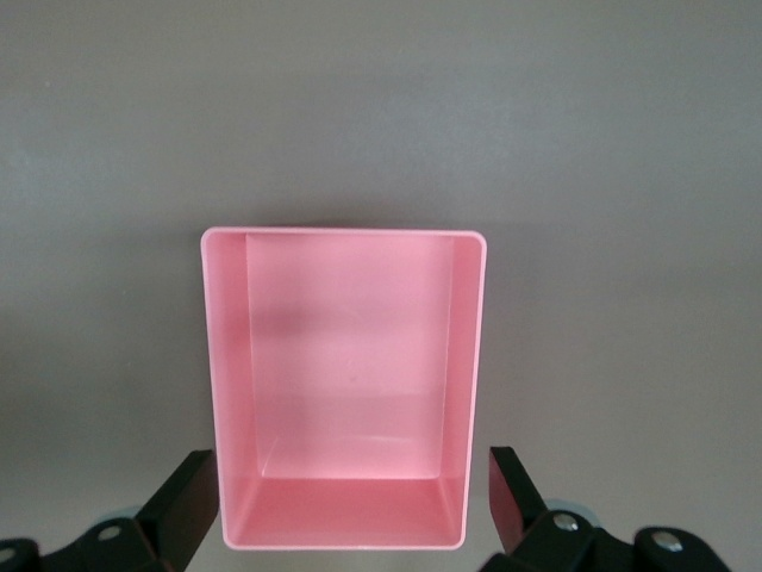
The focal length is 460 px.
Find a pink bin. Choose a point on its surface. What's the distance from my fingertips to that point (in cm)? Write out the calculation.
Where the fingertips would meet: at (353, 455), depth: about 16.4 cm
Pink bin: at (345, 246), depth: about 48.6 cm
Ahead = object depth - fingertip depth = 48.6 - 16.4 = 32.2 cm
Right of the fingertips: about -2.9 cm
Down from the fingertips: about -10.4 cm
Total distance = sqrt(ahead^2 + right^2 + down^2) = sqrt(32.2^2 + (-2.9)^2 + (-10.4)^2) = 34.0 cm
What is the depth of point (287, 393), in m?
0.527
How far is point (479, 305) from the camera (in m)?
0.412
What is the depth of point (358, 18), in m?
0.432
